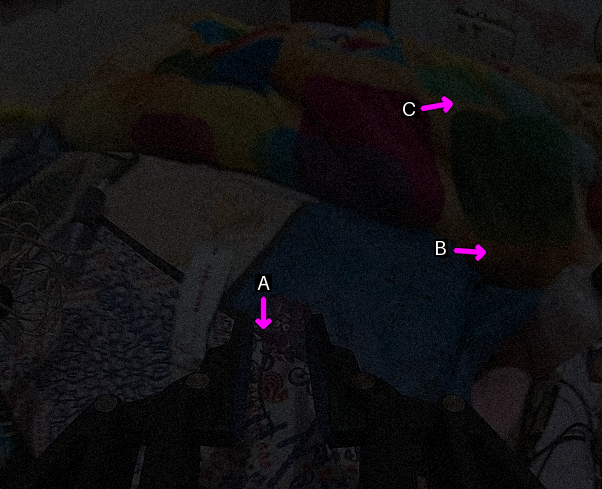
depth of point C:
247 millimeters
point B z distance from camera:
225 millimeters
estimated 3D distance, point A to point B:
194 millimeters
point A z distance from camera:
164 millimeters
